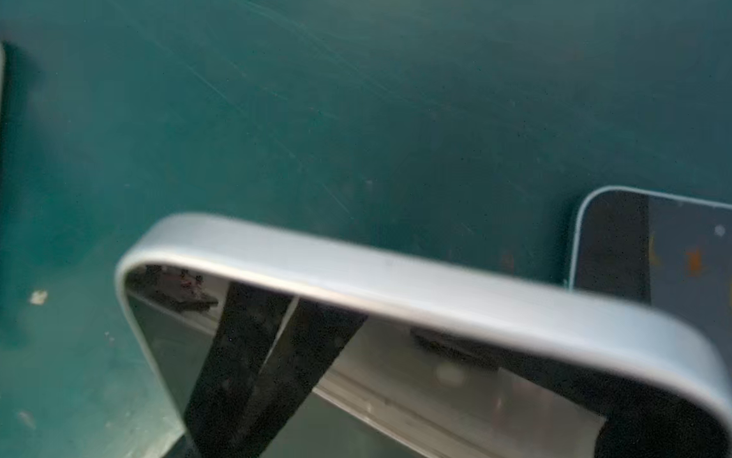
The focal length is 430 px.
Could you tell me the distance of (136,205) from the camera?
0.159m

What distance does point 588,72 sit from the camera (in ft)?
0.505

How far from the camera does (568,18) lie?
15.6 centimetres

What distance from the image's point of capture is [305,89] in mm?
159

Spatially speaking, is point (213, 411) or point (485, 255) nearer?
point (213, 411)

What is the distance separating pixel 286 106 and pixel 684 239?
0.146m

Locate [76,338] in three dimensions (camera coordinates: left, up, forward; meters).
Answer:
(0.104, -0.036, 0.157)

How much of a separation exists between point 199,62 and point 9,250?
3.79 inches

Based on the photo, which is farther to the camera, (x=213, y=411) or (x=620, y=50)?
(x=620, y=50)

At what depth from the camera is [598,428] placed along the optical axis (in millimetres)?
76

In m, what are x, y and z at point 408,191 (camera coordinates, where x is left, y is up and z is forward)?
(-0.015, 0.013, 0.154)

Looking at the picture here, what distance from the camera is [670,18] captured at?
15.4cm

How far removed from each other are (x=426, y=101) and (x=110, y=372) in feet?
0.477

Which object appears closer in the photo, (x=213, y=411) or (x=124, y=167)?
(x=213, y=411)

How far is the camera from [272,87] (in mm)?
160

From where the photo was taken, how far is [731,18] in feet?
0.501

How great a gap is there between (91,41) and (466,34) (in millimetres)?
145

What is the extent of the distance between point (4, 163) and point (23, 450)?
9.8cm

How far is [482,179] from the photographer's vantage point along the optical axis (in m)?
0.153

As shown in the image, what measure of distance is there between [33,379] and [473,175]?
0.564 ft

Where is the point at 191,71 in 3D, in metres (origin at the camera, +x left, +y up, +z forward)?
(0.067, 0.056, 0.162)
